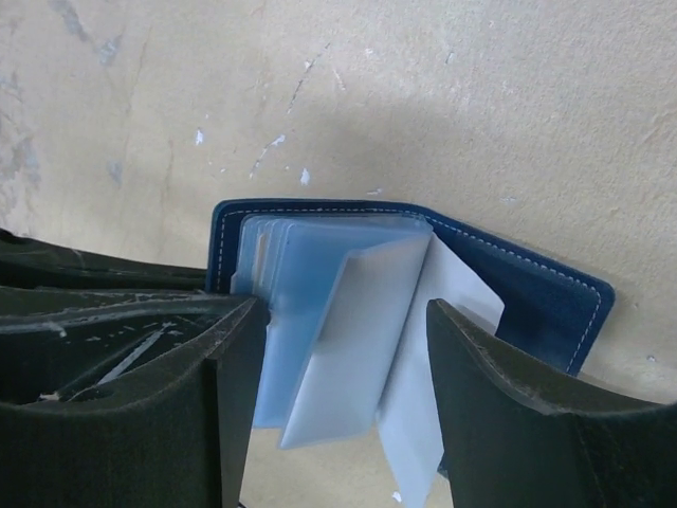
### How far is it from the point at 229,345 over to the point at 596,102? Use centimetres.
13.2

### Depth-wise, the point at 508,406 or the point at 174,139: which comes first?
point at 508,406

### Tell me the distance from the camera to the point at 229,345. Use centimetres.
10.4

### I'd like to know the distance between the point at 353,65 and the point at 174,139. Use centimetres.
12.0

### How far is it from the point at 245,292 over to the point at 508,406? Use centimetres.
10.1

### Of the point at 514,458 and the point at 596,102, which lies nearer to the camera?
point at 514,458

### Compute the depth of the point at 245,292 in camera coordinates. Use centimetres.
15.4

